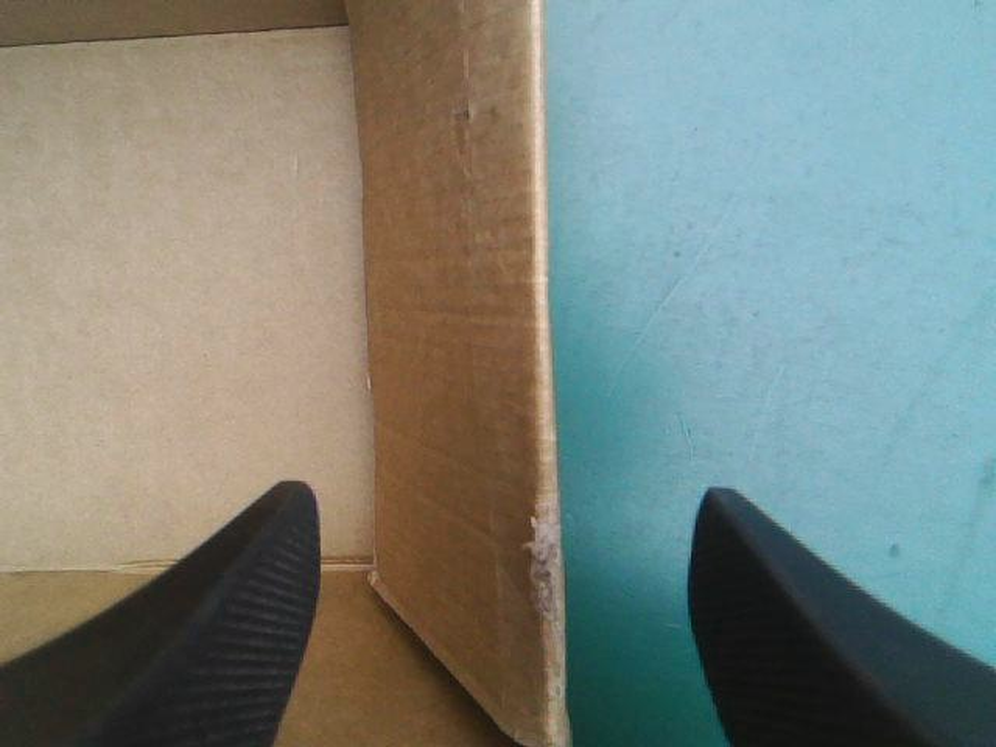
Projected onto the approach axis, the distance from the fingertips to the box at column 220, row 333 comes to five inches.
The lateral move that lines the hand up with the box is four inches left.
